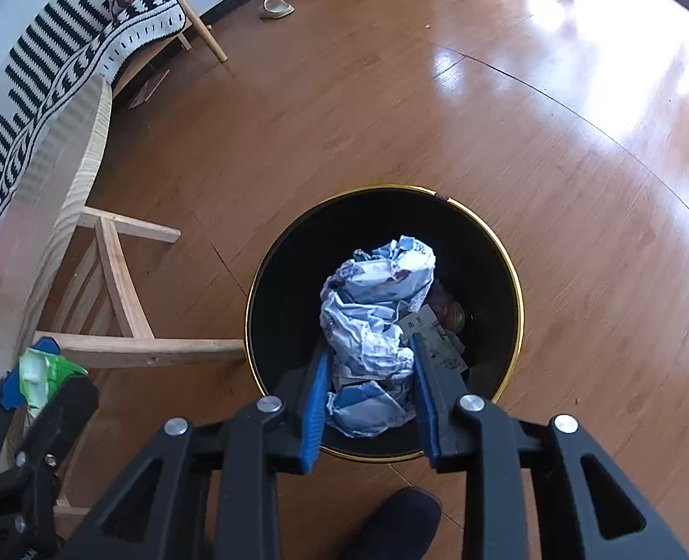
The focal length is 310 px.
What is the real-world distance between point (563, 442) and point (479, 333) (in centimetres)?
31.7

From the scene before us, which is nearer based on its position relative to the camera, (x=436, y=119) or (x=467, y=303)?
(x=467, y=303)

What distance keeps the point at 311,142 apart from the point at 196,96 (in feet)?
2.23

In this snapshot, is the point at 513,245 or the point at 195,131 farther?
the point at 195,131

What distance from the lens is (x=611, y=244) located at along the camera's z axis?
416 mm

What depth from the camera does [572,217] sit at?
45.4 cm

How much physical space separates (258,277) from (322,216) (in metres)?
0.09

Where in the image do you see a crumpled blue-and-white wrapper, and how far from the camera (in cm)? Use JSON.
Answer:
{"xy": [375, 313], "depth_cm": 11.4}

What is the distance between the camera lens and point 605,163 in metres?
0.45

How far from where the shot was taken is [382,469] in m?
0.44

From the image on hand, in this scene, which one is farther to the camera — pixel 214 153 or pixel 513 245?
pixel 214 153

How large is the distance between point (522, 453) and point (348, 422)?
6.0 cm

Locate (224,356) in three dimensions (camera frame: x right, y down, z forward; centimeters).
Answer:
(-21.1, 13.4, 50.7)

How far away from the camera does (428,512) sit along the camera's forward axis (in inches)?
14.34

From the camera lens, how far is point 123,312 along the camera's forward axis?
1.291 feet

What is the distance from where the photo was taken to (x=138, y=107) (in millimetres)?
1161

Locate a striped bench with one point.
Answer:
(89, 43)

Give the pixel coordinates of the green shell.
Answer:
(38, 375)

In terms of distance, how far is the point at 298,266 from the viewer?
0.33 meters

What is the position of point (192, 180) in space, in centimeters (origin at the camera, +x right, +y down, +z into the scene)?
(-43.1, -27.3, 77.2)
